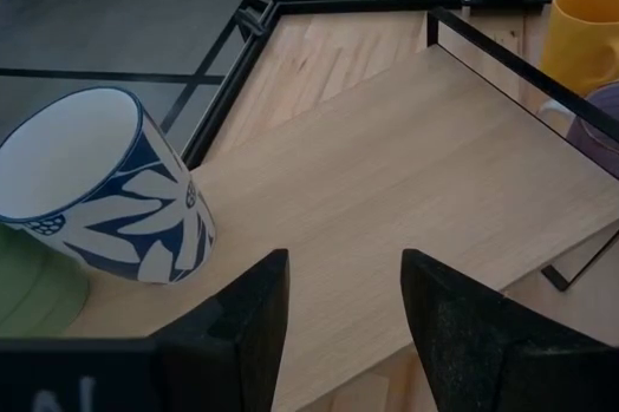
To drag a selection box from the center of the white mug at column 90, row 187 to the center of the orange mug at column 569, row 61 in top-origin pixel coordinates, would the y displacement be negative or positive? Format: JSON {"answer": "negative"}
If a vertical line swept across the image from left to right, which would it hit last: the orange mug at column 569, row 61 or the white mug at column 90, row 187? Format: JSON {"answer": "the orange mug"}
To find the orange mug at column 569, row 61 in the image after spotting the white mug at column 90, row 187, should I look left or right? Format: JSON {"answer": "right"}
